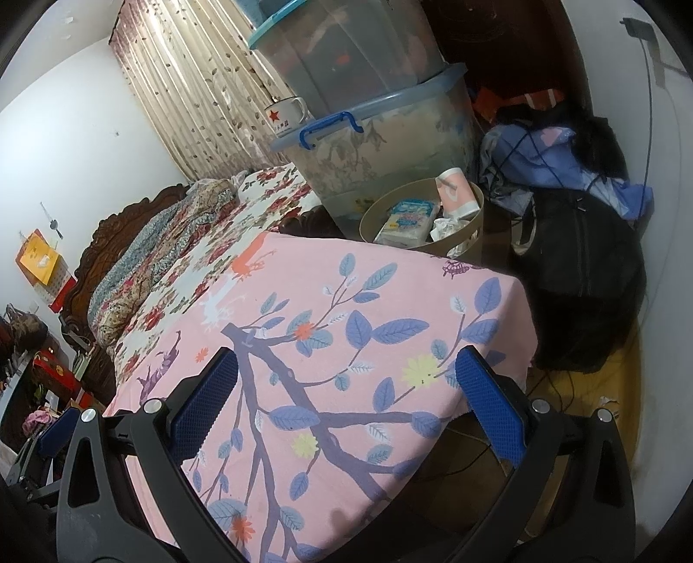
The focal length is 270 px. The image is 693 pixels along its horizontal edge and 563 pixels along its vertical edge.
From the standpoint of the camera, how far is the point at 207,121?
1.486 m

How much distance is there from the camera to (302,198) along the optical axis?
0.948 metres

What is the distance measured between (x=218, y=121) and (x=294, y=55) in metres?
1.350

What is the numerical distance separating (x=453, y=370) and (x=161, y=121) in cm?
279.3

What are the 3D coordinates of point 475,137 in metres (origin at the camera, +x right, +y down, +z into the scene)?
(0.390, -0.426, 0.659)

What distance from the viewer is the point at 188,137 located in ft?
5.666

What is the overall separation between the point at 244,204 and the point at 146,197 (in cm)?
136.6

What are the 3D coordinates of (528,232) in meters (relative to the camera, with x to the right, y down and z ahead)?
(0.453, -0.116, 0.547)

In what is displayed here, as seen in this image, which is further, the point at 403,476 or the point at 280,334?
the point at 280,334

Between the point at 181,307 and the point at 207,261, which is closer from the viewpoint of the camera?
the point at 181,307

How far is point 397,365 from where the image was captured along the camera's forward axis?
225 millimetres

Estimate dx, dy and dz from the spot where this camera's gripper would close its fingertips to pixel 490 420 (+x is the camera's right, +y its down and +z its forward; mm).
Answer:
(50, 14, -54)

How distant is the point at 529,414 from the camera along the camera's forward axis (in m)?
0.061

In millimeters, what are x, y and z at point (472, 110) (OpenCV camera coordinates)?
(412, -550, 676)

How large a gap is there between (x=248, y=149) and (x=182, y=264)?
0.905m

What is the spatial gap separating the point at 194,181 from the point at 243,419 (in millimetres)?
2592

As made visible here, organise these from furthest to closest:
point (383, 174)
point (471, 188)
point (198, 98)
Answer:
point (198, 98), point (383, 174), point (471, 188)

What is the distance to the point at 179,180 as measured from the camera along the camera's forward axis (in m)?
2.145

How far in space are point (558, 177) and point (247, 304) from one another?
30.79 inches

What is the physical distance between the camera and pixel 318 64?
46.5 cm

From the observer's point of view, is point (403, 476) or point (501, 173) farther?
point (501, 173)

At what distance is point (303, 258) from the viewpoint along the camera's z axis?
448 mm

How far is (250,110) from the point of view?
131.5cm

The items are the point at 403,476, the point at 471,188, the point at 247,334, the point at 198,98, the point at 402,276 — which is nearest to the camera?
the point at 403,476

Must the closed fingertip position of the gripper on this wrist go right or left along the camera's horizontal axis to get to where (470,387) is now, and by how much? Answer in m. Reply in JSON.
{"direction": "right", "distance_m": 0.050}

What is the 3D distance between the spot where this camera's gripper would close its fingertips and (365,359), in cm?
12.4

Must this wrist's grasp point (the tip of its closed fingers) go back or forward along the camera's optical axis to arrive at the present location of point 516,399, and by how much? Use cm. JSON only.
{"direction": "back", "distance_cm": 6.0}
